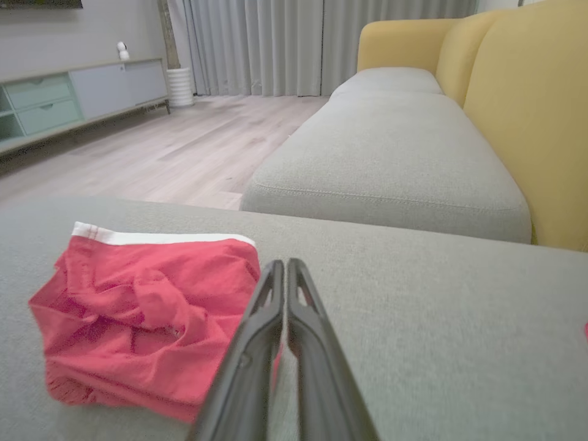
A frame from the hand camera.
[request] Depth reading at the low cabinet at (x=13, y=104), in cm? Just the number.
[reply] 172.2
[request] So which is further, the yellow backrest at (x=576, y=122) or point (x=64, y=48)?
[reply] point (x=64, y=48)
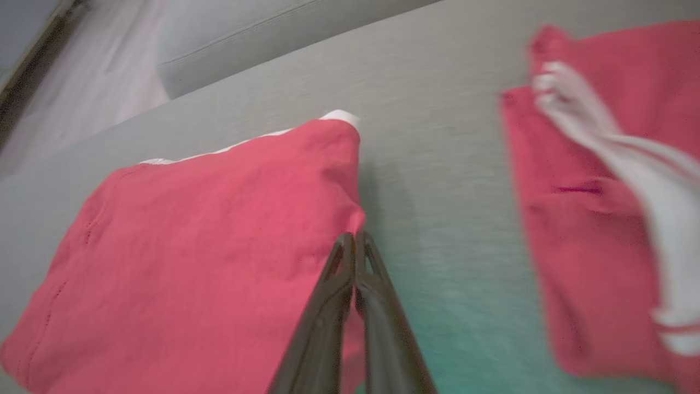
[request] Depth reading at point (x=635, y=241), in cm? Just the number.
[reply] 11.2
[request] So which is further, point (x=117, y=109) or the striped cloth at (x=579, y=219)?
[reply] point (x=117, y=109)
